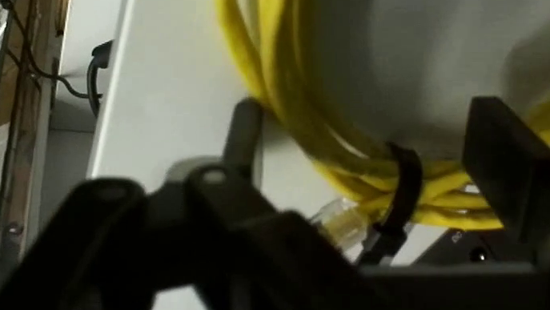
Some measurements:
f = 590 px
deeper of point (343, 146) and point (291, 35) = Point (343, 146).
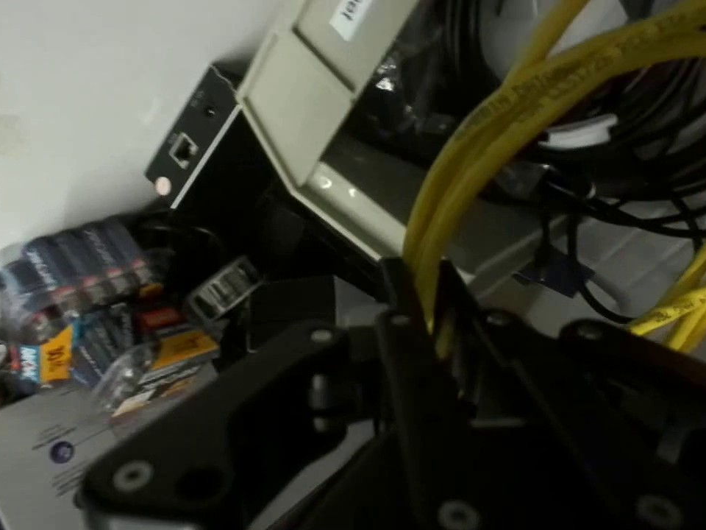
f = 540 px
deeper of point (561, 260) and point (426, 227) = Point (561, 260).
